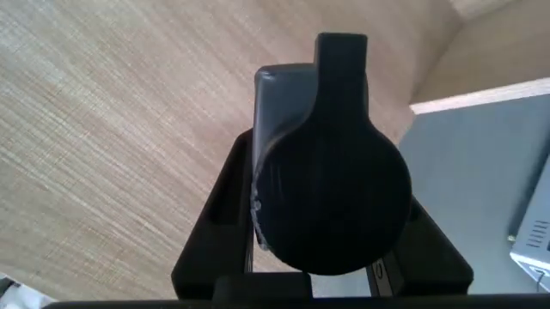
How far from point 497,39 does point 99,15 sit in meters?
0.331

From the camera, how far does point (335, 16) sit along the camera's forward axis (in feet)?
0.925

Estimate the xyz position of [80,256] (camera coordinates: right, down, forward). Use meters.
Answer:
(-0.144, 0.077, 0.205)

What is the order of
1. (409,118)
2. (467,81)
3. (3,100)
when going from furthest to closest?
(409,118)
(467,81)
(3,100)

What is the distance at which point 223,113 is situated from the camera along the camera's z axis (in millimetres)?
242

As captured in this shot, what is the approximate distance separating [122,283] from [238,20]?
0.238 metres

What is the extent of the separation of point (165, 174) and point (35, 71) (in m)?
0.113

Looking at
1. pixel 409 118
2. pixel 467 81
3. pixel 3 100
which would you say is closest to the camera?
pixel 3 100

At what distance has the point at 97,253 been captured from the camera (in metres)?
0.209

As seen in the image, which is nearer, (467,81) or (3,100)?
(3,100)

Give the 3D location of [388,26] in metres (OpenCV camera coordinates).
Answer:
(0.123, -0.139, 0.305)

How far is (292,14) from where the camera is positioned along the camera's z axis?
0.870 ft

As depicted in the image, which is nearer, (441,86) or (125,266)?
(125,266)

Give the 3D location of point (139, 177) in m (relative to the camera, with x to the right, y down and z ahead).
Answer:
(-0.106, 0.019, 0.219)

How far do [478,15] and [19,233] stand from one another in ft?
1.494

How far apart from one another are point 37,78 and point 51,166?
0.204 ft

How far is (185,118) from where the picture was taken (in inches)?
9.08

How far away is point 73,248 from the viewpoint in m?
0.204

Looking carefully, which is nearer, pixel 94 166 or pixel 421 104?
pixel 94 166

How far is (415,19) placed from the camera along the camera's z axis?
0.318 m

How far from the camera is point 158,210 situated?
225mm

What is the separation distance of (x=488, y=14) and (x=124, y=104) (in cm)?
35.5

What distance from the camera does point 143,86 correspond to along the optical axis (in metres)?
0.219
